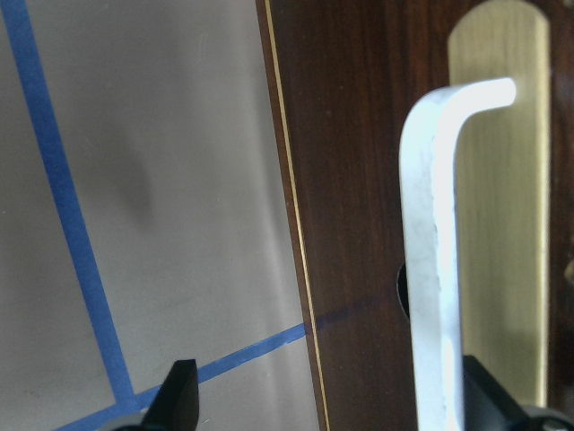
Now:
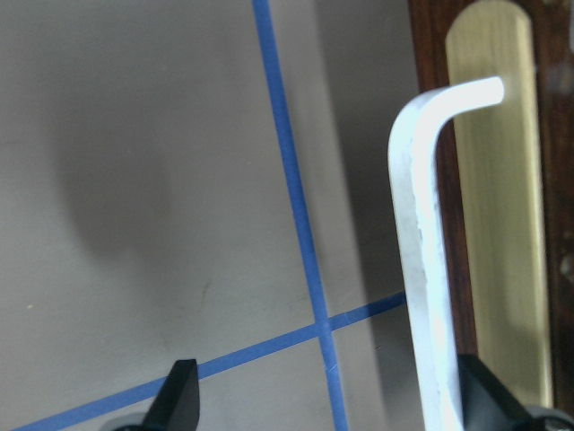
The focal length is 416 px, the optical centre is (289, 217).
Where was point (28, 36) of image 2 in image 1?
out of view
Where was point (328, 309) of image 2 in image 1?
[135, 384]
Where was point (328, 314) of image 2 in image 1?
[135, 390]
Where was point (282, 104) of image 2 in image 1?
[52, 135]
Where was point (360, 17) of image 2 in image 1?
[161, 30]
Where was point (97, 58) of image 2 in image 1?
out of view
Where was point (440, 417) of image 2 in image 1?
moved
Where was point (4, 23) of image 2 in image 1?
out of view
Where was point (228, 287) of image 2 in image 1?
out of view
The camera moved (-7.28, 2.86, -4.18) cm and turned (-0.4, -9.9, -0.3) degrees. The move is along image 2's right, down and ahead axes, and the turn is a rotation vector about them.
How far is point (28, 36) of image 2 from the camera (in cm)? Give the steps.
In image 1: out of view, so can't triangulate
Depth by eye ≈ 20.5 cm
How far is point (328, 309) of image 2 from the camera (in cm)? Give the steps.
In image 1: (135, 384)
Lens distortion: small
With the camera's turn undone = (135, 384) rotated by (0.4, 9.9, 0.3) degrees = (212, 372)
Parallax in x = 212 - 328 = -116 px
Pixels from centre = 212 - 289 = -77 px
Depth = (focal length * move right - pixels from centre * move ahead) / parallax = (416 * (-7.28) - (-77) * (-4.18)) / (-116) = (-3028.48 - 321.86) / (-116) = -3350.34 / (-116) = 28.9 cm
